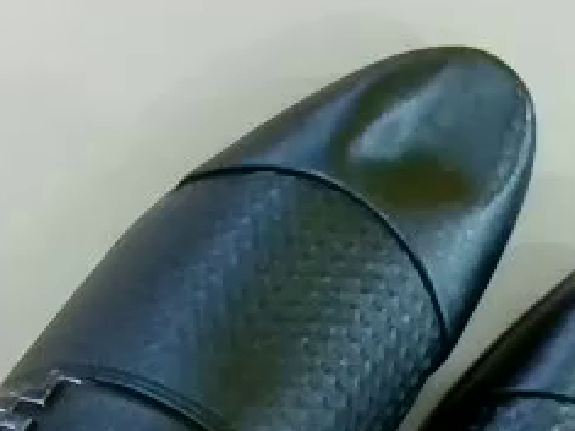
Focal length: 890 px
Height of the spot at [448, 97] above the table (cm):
3.4
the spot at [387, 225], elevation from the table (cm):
4.9
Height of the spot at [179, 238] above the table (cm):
5.2
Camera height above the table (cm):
26.1
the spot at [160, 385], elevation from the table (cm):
7.4
